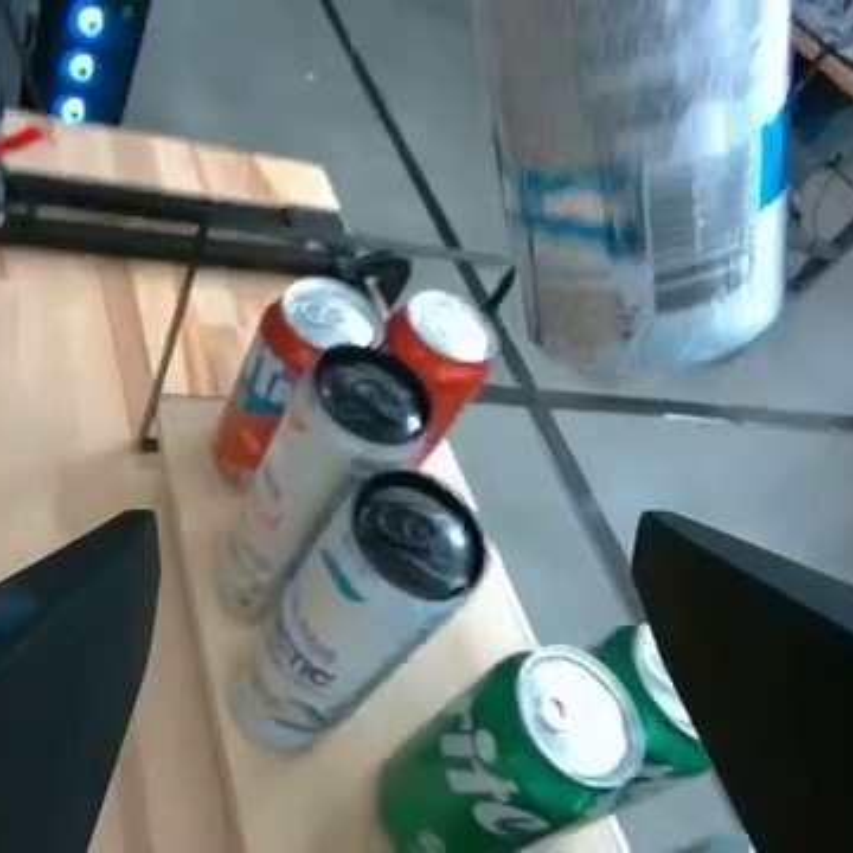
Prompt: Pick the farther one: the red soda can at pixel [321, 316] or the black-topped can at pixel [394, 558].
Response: The red soda can is more distant.

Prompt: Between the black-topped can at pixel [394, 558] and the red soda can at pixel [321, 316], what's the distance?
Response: Best guess: 16.3 cm.

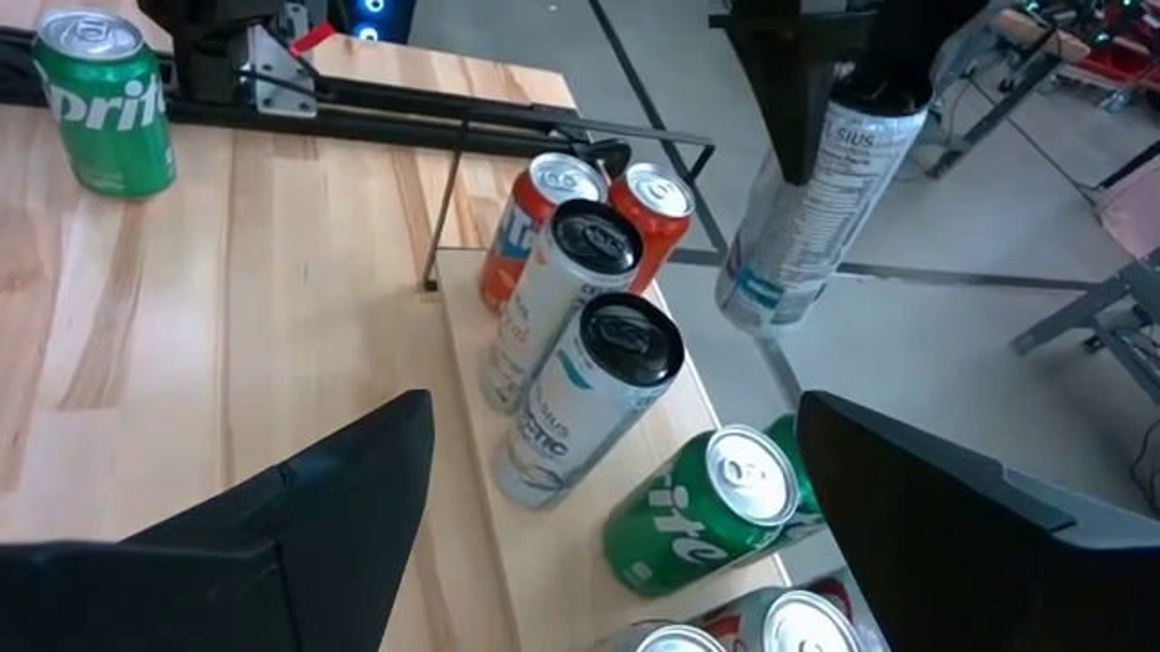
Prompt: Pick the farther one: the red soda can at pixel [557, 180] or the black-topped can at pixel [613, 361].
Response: The red soda can is more distant.

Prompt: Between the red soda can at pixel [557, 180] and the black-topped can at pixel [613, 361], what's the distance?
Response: Best guess: 16.7 cm.

